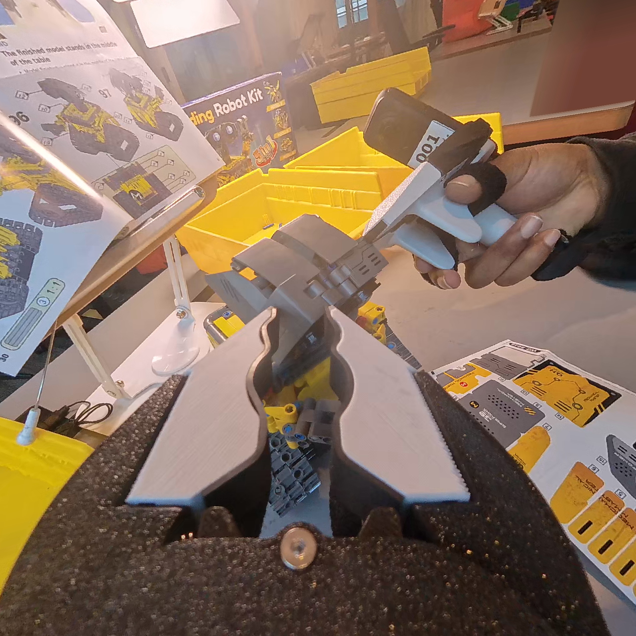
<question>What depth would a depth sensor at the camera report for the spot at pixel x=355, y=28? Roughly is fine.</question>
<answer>164 inches.</answer>
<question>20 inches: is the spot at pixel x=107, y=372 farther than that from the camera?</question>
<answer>No.</answer>
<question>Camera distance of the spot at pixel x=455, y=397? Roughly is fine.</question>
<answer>10 inches.</answer>
